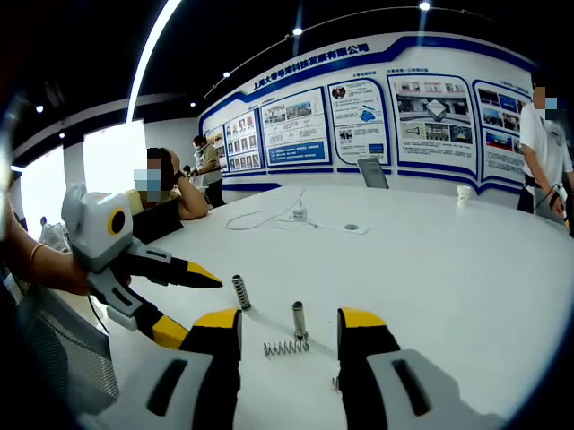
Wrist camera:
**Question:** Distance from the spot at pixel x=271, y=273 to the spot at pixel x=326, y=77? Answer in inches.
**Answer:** Around 98.2in, point to point.

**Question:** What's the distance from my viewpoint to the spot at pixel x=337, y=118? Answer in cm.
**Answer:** The spot at pixel x=337, y=118 sits about 200.8cm away.

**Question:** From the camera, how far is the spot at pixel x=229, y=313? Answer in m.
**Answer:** Maybe 0.092m.

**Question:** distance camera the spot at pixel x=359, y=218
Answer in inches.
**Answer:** I'd say 22.1in.

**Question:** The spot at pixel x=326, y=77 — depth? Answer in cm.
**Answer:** Roughly 184.5cm from the viewpoint.

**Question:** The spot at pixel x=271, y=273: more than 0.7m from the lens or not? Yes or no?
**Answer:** No.

